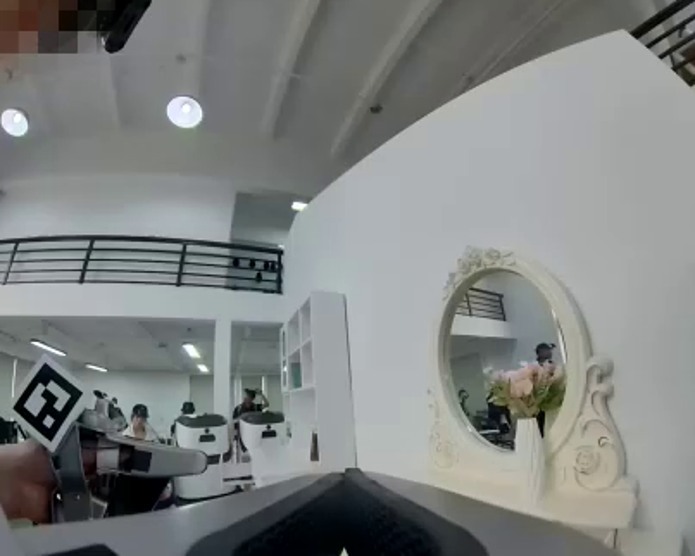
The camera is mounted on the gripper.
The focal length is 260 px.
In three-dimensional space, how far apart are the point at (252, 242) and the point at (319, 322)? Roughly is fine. 11 feet
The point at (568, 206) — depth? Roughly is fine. 2 feet
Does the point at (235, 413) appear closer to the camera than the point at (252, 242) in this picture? yes
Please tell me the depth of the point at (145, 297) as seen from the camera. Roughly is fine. 10 feet
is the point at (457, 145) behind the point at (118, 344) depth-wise no
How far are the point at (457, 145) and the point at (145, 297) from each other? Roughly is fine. 12 feet
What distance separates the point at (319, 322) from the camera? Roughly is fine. 6 feet
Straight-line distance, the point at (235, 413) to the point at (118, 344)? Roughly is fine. 9 feet
